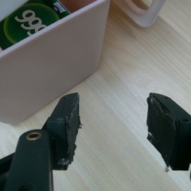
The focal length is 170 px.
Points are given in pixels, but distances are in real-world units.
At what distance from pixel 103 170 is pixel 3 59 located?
160mm

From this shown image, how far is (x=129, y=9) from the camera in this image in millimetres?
250

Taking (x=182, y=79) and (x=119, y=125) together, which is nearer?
(x=119, y=125)

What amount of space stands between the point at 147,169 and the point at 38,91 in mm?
153

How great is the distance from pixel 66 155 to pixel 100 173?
0.460 feet

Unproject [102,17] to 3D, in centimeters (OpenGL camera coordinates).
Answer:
(0.6, 6.3, -13.9)

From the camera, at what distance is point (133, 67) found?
0.248 metres

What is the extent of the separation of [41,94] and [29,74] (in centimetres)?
5.0

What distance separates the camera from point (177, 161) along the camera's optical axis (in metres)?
0.075

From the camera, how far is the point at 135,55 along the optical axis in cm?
25.5

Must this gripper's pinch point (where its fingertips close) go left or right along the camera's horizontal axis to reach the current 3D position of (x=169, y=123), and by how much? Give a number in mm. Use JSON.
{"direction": "right", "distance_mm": 22}

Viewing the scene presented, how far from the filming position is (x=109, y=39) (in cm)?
26.3

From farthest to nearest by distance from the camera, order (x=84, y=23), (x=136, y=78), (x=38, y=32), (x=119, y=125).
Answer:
1. (x=136, y=78)
2. (x=119, y=125)
3. (x=84, y=23)
4. (x=38, y=32)

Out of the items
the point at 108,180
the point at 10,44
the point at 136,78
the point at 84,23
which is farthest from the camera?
the point at 136,78

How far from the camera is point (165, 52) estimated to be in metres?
0.259

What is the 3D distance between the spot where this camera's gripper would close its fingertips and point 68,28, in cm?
6.2

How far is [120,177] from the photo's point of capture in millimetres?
200

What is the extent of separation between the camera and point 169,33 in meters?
0.271

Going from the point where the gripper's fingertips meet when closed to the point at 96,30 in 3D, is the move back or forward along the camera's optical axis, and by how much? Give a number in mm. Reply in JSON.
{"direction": "forward", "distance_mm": 39}

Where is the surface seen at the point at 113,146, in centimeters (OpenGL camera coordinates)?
(2.2, -6.3, -21.1)

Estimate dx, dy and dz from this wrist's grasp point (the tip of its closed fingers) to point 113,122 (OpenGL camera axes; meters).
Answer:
(0.012, -0.029, -0.108)

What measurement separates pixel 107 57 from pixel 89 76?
0.132 ft

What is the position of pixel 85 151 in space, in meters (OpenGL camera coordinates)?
(-0.012, -0.067, -0.208)

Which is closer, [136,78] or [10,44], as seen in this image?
[10,44]

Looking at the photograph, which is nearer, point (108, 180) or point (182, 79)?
point (108, 180)

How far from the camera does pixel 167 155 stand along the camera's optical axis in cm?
7.9

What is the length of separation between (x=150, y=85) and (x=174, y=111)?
6.65 inches
